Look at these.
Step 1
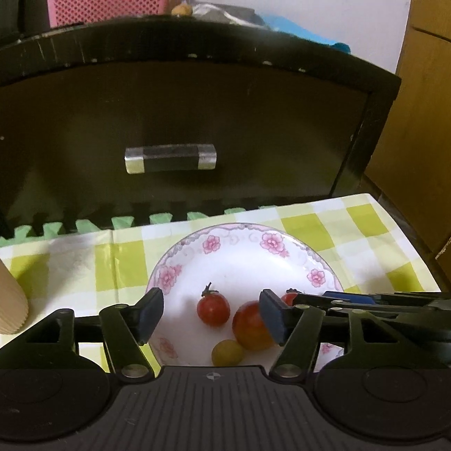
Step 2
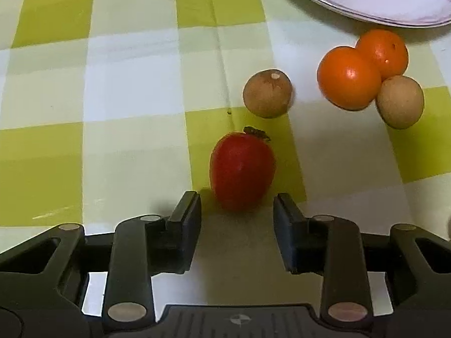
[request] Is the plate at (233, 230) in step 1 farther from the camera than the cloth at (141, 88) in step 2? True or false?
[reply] true
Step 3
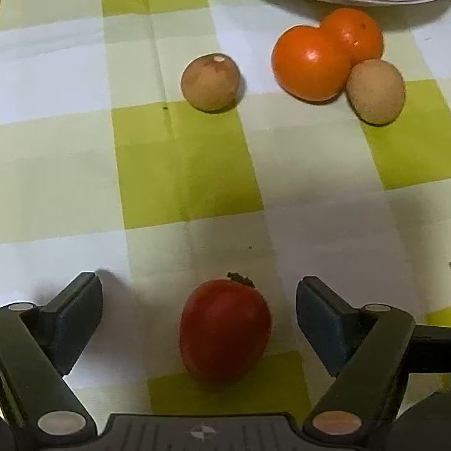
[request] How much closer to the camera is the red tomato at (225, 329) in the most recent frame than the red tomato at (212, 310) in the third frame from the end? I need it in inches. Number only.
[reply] 2.7
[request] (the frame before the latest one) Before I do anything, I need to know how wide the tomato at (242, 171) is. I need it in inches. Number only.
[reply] 1.1
